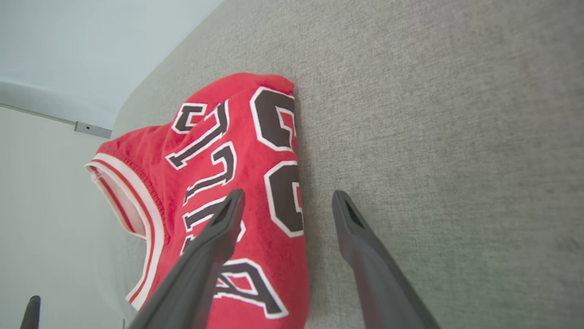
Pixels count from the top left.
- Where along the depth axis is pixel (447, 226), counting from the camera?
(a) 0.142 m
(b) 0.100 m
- (b)
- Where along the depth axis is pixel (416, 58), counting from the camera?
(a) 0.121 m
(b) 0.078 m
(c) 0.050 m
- (a)
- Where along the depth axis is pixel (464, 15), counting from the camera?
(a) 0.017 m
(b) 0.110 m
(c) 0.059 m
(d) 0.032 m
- (b)
